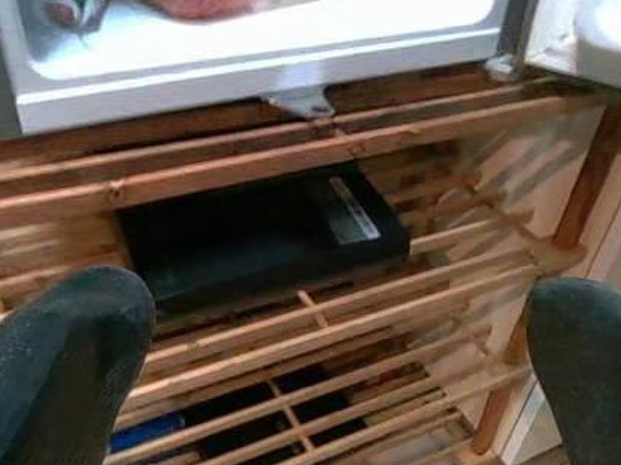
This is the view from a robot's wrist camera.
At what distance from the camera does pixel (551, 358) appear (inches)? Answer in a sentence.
The range from the camera to pixel (551, 358) is 3.9 in.
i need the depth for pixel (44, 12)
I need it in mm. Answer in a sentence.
The range from the camera to pixel (44, 12) is 449 mm.
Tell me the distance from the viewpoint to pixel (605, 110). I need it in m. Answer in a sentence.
Measured from the camera, pixel (605, 110) is 0.562 m away.
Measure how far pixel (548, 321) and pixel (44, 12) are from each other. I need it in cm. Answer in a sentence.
Going straight from pixel (548, 321) to pixel (44, 12) covers 45.9 cm.
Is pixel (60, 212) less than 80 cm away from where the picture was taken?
yep
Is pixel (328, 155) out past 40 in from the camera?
nope
